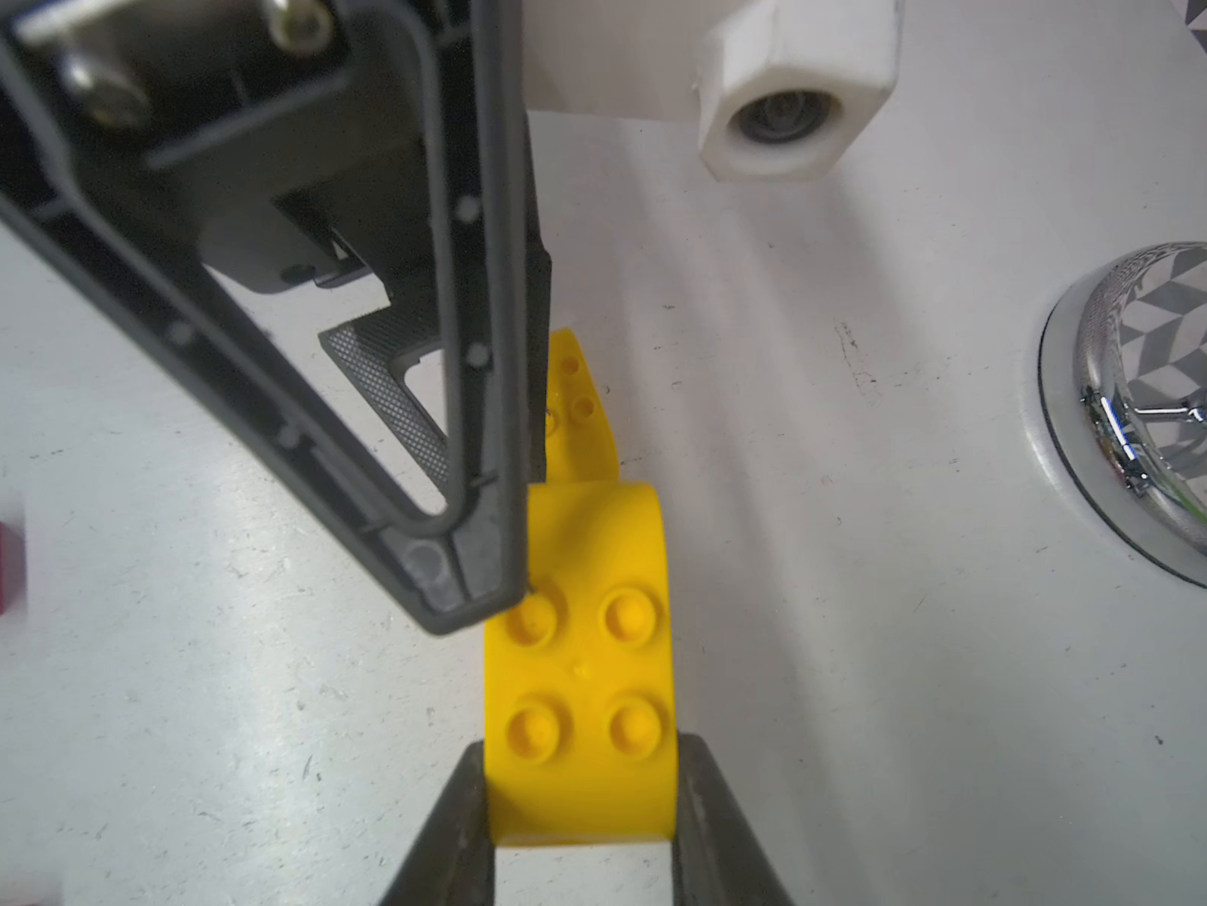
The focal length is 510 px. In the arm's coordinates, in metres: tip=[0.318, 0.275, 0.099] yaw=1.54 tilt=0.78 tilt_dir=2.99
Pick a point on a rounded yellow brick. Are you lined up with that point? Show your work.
Rounded yellow brick: at (582, 682)
Going straight down, the gripper lands at: (564, 761)
Offset right in the picture ≈ 0.001 m
Offset up in the picture ≈ 0.014 m
Picture right, in the arm's axes = (cos(yaw), sin(yaw)) = (cos(1.54), sin(1.54)) = (0.031, 1.000)
Picture up, in the arm's axes = (-sin(yaw), cos(yaw)) = (-1.000, 0.031)
Move = offset right × picture right + offset up × picture up = 0.001 × (0.031, 1.000) + 0.014 × (-1.000, 0.031) = (-0.014, 0.001) m
Target = tip + move = (0.318, 0.275) + (-0.014, 0.001) = (0.304, 0.276) m
Distance to move = √((-0.014)² + 0.001²) = 0.014 m
Lined up (within 0.02 m)? 0.014 < 0.02, so yes
